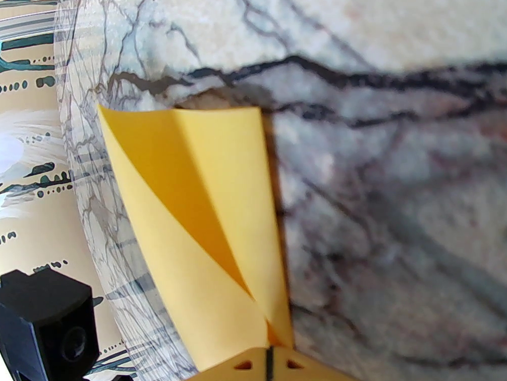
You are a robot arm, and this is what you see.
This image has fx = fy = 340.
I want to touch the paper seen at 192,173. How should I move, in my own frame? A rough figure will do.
Left 25 millimeters, up 39 millimeters and forward 27 millimeters
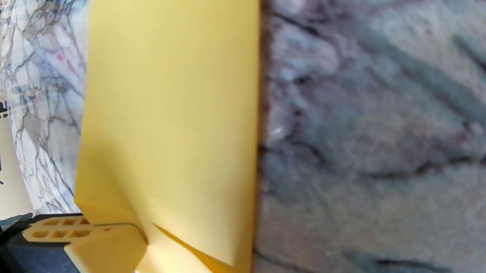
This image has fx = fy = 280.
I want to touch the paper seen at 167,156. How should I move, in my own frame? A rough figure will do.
Left 27 millimeters, up 34 millimeters and forward 24 millimeters
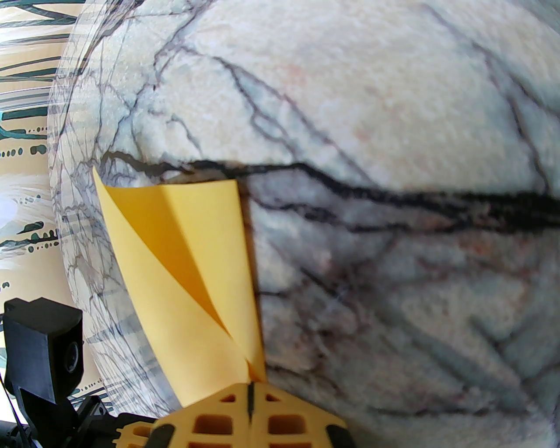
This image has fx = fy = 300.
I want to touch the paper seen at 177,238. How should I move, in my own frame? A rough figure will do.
Left 27 millimeters, up 38 millimeters and forward 25 millimeters
